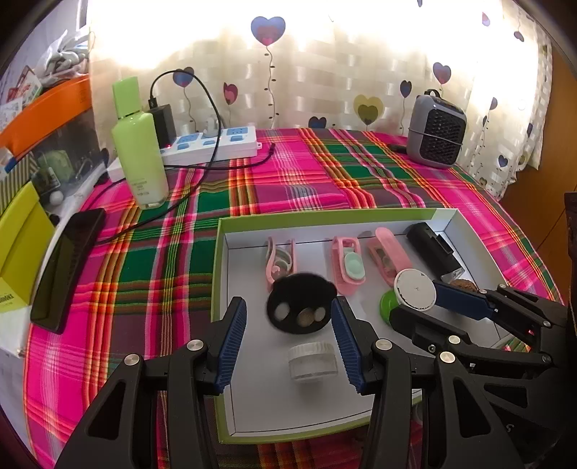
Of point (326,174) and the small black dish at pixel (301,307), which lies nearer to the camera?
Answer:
small black dish at pixel (301,307)
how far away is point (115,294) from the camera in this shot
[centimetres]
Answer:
14.8
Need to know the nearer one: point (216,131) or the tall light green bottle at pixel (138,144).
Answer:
tall light green bottle at pixel (138,144)
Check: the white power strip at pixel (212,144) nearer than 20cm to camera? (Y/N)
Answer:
N
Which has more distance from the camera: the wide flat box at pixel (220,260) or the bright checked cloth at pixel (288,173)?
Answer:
bright checked cloth
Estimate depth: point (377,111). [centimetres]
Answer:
41.7
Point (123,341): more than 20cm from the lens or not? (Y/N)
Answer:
N
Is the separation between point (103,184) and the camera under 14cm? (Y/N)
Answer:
N
